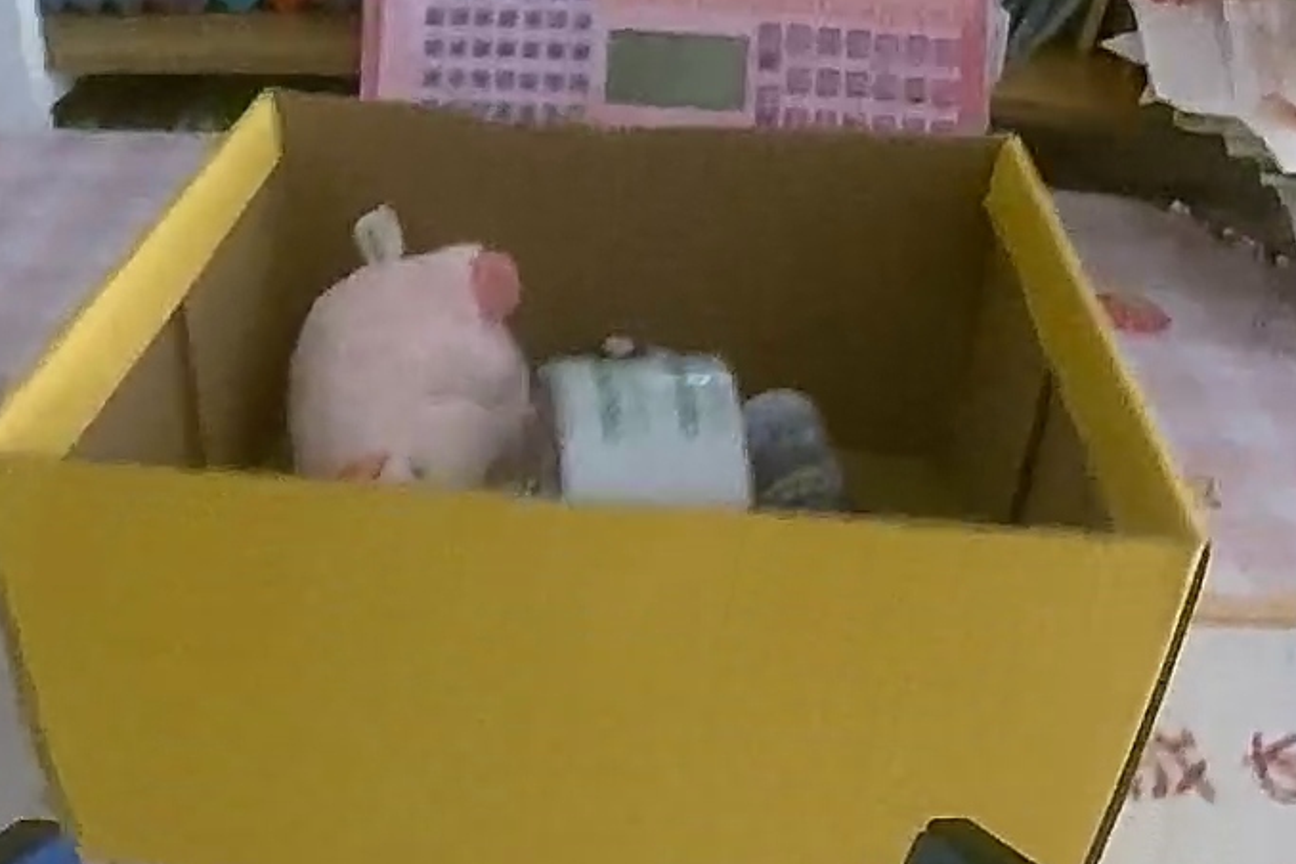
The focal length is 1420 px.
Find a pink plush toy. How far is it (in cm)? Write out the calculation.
Pixel: (411, 387)
Opposite edges: (299, 340), (522, 356)
Size in pixels = sqrt((522 - 299)^2 + (356 - 340)^2) = 224 px
Real size: about 6.6 cm
Distance from the camera = focal length * real size / size in pixels = 1420 * 6.6 / 224 = 41.8 cm
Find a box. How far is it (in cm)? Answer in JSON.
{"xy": [708, 723], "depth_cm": 27.1}
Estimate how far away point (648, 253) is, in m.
0.437
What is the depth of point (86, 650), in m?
0.267
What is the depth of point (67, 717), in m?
0.278
